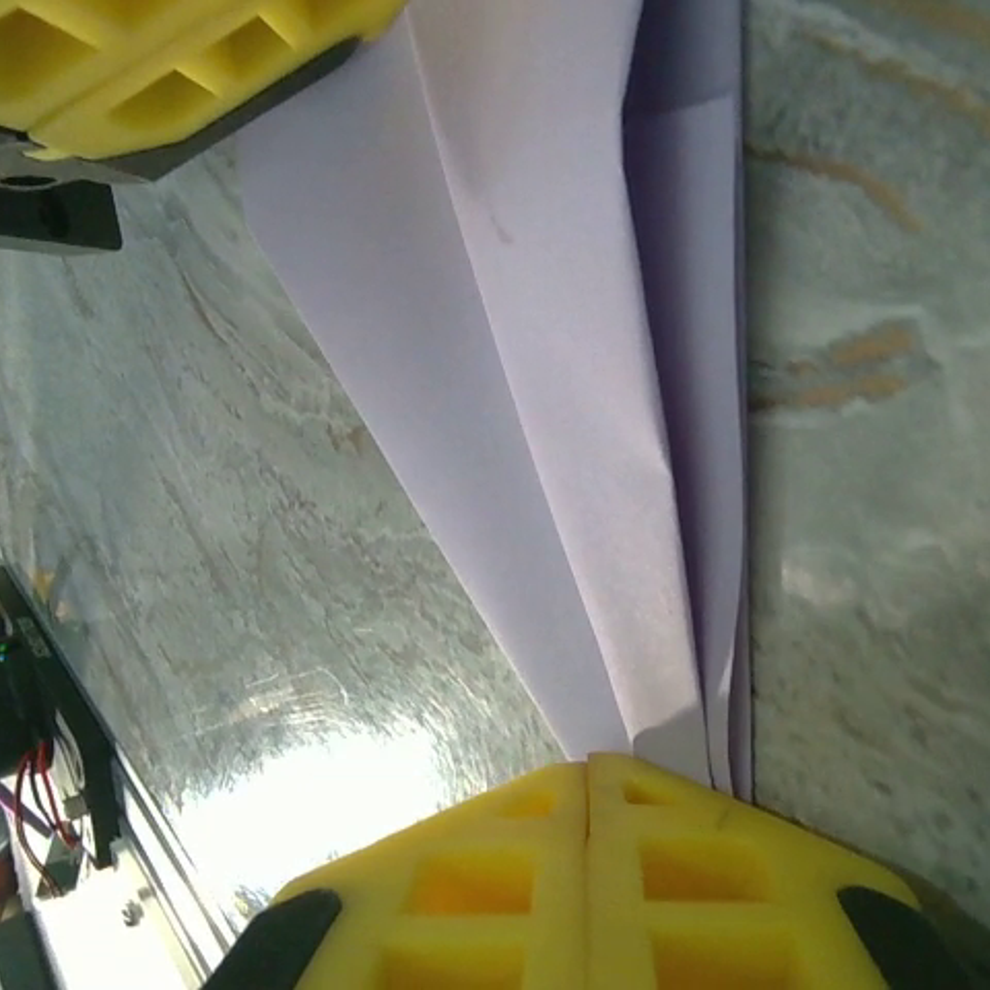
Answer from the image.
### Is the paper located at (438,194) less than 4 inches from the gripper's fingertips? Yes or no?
Yes

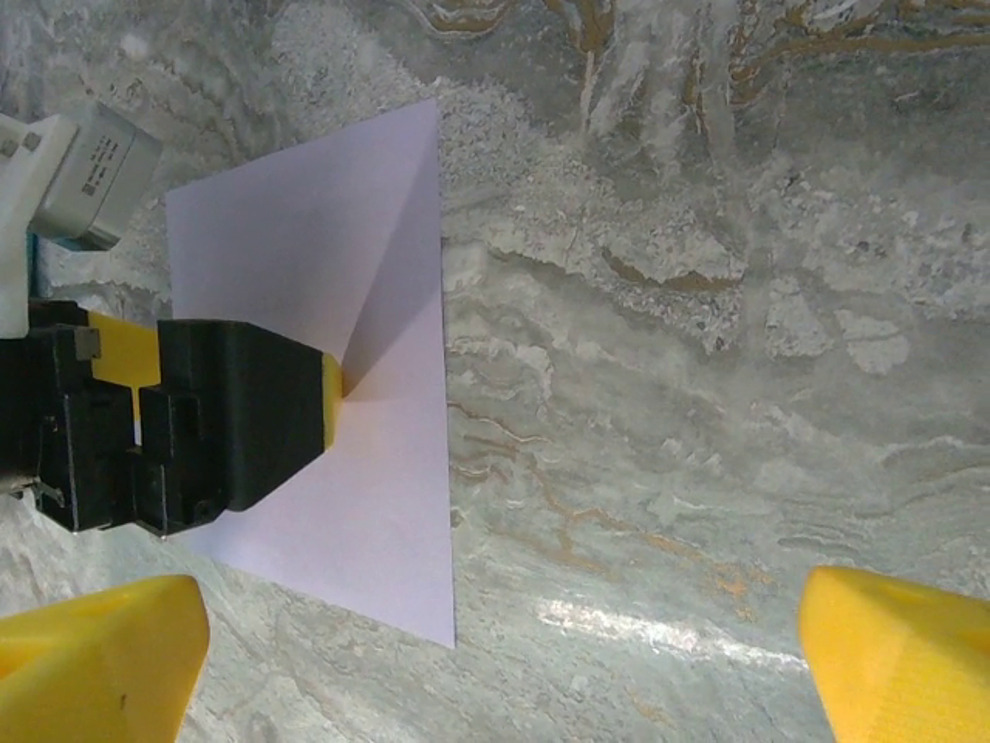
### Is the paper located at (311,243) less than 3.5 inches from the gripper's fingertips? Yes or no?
No

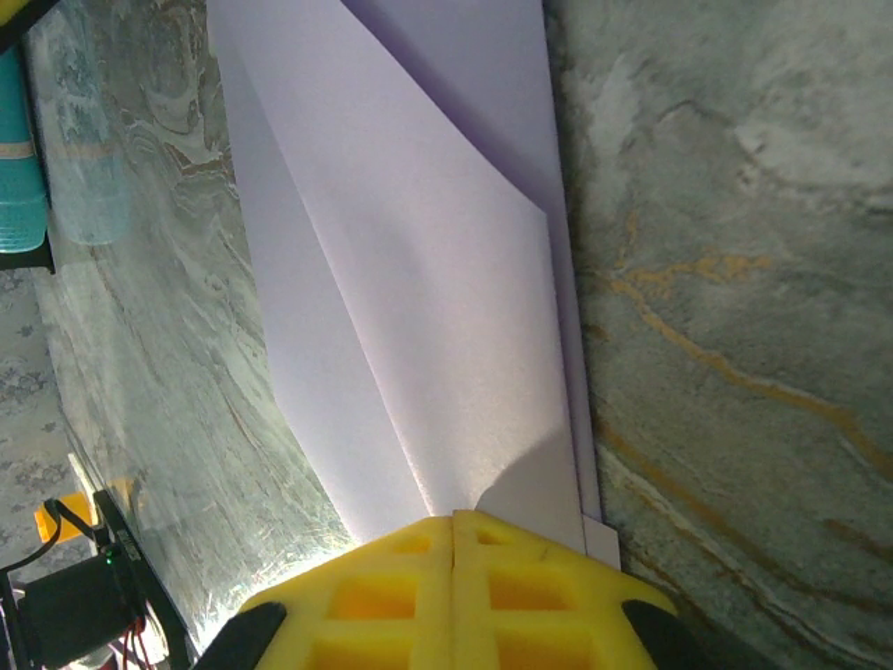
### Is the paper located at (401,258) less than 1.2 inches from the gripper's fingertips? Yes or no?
No

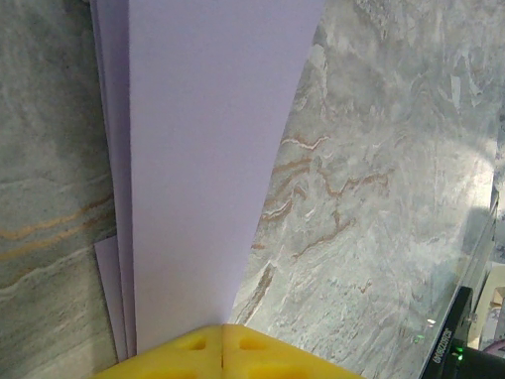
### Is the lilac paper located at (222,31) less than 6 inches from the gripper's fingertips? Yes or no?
Yes

